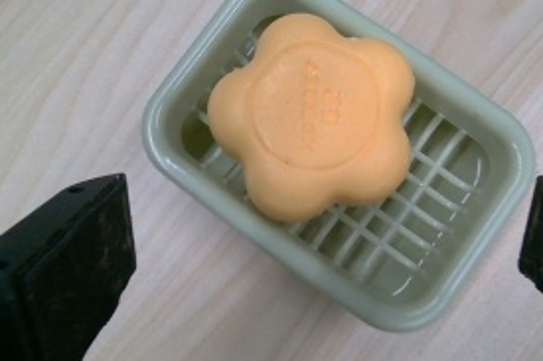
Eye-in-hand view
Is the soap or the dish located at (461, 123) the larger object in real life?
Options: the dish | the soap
the dish
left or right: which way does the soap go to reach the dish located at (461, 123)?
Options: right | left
right
